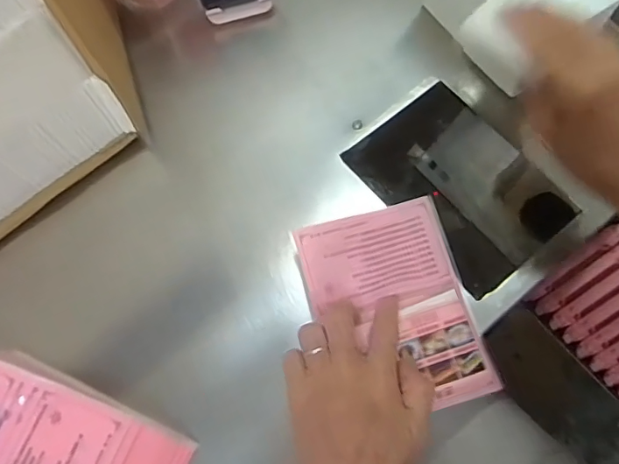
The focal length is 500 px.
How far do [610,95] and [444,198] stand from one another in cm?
29.0

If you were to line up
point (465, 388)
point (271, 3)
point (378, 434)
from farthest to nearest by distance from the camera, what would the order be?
1. point (271, 3)
2. point (465, 388)
3. point (378, 434)

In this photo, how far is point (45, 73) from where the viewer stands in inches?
14.23

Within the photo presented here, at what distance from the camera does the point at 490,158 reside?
1.836 ft

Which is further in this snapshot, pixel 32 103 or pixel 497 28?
pixel 32 103

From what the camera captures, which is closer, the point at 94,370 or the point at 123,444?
the point at 123,444

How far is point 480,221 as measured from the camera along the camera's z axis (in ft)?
1.895

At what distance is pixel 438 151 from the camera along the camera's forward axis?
59.8cm

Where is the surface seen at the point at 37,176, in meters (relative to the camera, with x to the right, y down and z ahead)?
(-0.221, -0.045, 0.421)

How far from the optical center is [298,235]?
39.2 centimetres

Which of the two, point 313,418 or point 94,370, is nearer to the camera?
point 313,418

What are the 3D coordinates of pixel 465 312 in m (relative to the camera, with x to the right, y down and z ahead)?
(0.119, 0.061, 0.371)

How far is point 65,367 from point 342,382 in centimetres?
36.7

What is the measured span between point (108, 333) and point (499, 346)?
2.621 ft

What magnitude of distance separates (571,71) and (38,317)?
529 millimetres

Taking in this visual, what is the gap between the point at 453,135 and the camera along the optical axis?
58.3 centimetres

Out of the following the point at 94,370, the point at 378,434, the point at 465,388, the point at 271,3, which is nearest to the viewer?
the point at 378,434

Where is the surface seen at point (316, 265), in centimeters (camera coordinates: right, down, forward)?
(0.6, 2.7, 39.2)

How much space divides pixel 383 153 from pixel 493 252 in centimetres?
17.9

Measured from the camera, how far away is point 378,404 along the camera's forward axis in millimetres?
320

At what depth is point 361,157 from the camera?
50.4cm

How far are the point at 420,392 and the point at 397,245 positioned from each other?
11.9 centimetres

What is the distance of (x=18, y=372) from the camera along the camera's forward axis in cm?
36.6
